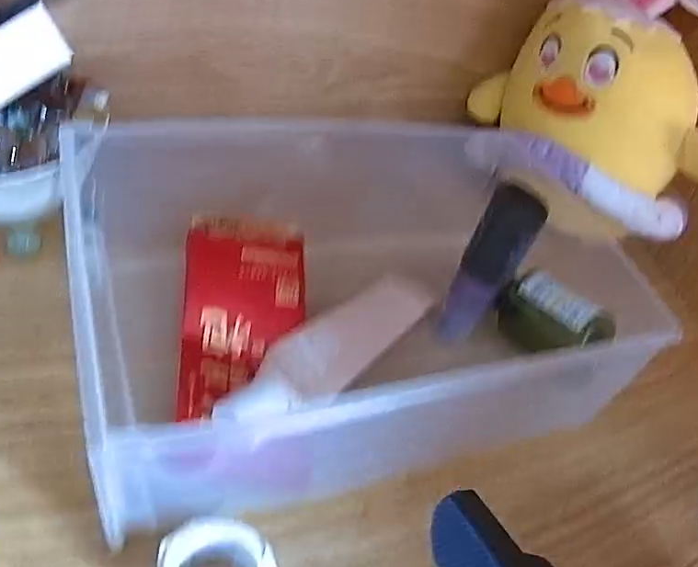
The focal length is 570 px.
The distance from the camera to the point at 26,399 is 20.4 centimetres.
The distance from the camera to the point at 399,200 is 33.2 centimetres.
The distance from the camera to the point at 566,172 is 33.1 centimetres.
